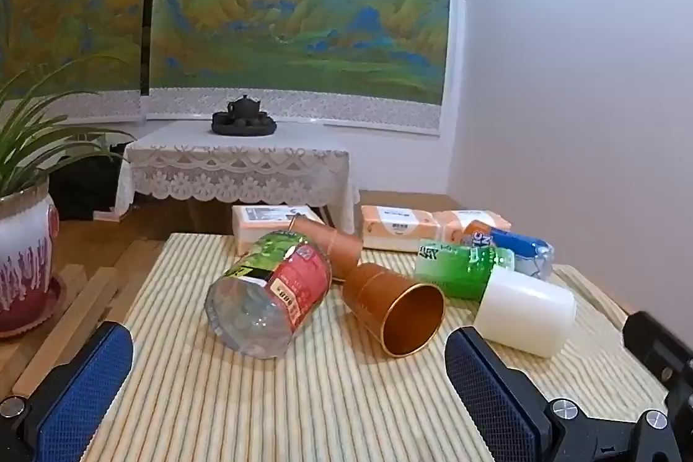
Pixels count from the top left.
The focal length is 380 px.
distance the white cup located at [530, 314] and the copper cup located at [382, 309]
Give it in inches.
6 inches
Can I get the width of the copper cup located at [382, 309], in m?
0.06 metres
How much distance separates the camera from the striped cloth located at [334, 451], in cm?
22 centimetres
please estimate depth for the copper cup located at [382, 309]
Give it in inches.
12 inches
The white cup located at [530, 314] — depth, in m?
0.29 metres
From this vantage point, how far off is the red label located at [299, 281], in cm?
31 centimetres
